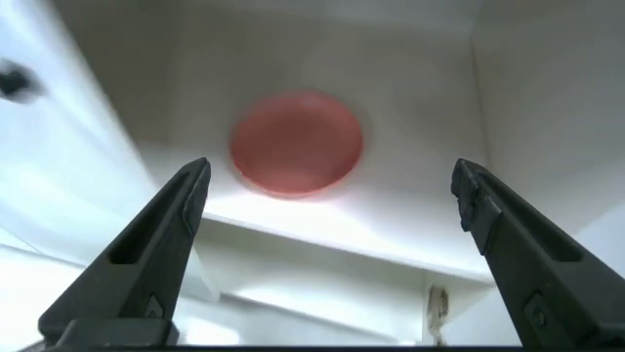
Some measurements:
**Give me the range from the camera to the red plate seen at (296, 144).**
~0.407 m

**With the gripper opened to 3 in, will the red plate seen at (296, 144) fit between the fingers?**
No

